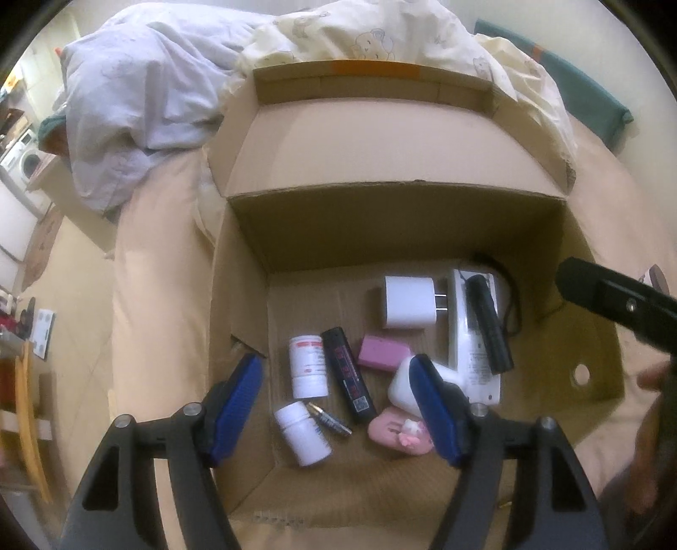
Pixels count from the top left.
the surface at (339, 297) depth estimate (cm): 23.0
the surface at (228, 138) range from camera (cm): 15.8
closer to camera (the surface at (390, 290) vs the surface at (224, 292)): surface at (224, 292)
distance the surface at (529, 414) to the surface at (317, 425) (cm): 20.2
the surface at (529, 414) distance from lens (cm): 17.8
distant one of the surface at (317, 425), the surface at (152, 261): surface at (152, 261)
